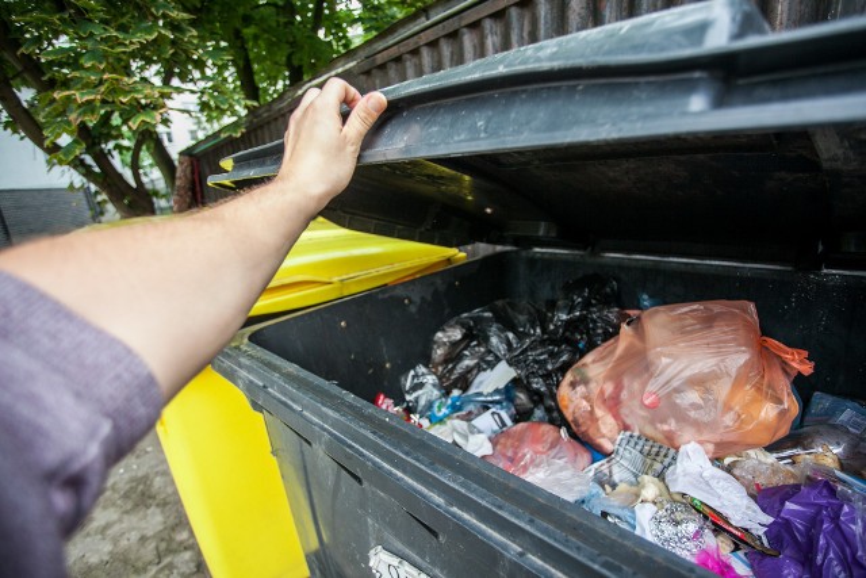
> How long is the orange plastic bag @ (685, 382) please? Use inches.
17.5 inches
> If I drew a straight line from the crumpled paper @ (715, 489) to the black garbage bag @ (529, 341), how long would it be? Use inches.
19.4 inches
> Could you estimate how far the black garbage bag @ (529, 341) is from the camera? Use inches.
45.9 inches
